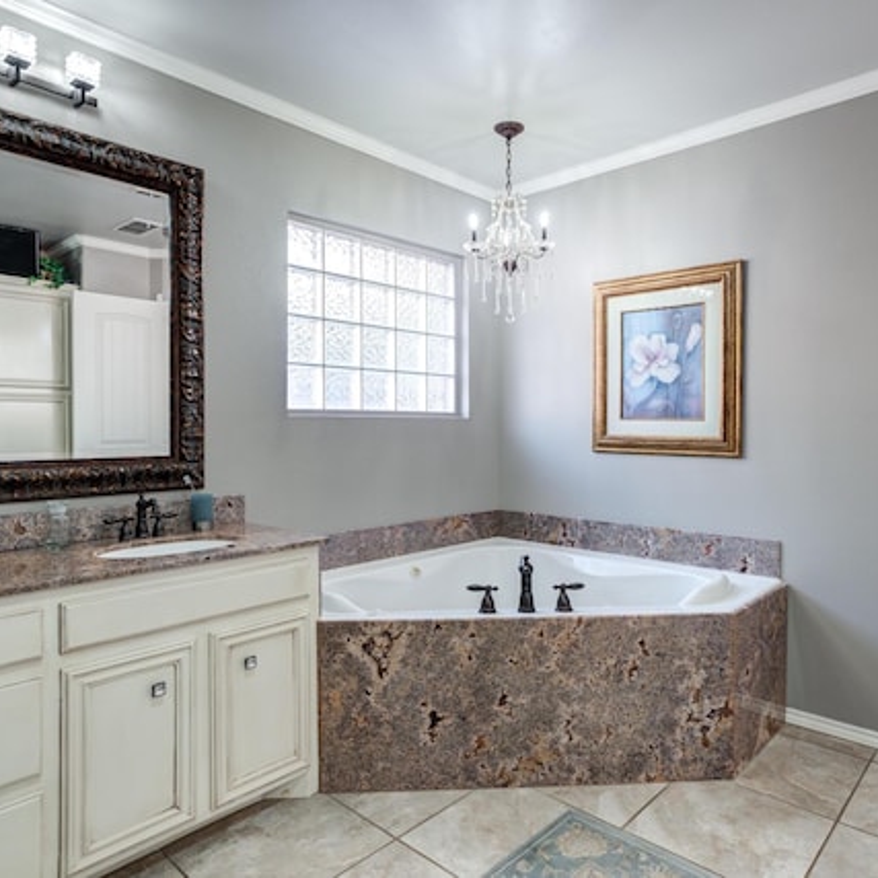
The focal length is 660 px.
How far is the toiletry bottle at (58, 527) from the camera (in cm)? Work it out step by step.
Edge pixels: (58, 500), (57, 548)
True size ≈ 14.9 cm
Size in pixels = sqrt((58 - 57)^2 + (548 - 500)^2) = 48 px
Distance = focal length * true size / size in pixels = 660 * 14.9 / 48 = 204.9 cm
